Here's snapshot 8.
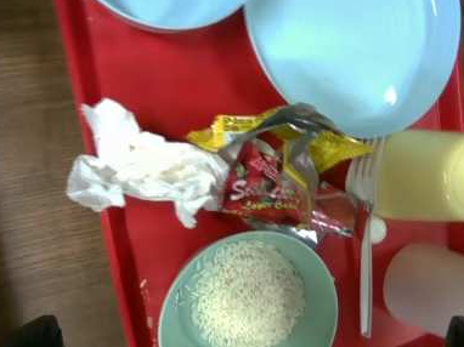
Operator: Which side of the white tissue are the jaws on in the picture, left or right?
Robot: Right.
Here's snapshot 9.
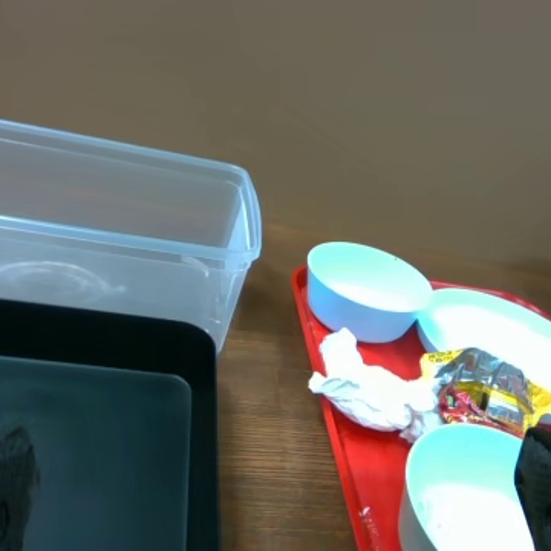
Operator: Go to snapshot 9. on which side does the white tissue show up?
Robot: Right.
